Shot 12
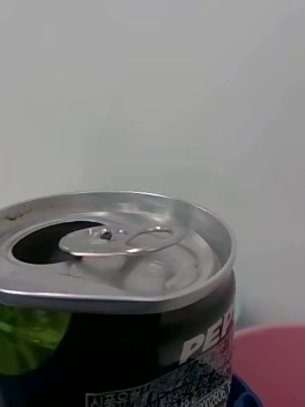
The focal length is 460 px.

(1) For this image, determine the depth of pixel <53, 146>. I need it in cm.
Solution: 61.8 cm
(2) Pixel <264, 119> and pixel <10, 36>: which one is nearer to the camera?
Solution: pixel <264, 119>
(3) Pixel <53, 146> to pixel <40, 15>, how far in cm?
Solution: 16.8 cm
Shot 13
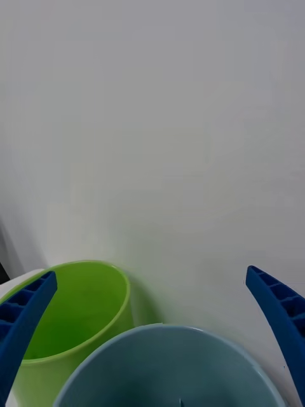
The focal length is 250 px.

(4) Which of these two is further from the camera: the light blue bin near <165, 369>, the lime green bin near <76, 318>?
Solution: the lime green bin
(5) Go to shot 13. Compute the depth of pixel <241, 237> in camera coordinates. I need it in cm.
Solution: 19.1 cm
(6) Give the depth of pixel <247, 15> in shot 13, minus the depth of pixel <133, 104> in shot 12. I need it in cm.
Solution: -35.1 cm
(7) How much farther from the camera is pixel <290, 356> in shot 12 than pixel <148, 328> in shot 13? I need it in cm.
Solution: 9.4 cm
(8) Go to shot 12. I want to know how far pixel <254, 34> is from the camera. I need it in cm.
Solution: 38.1 cm
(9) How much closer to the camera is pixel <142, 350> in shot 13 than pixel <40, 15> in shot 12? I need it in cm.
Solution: 34.1 cm
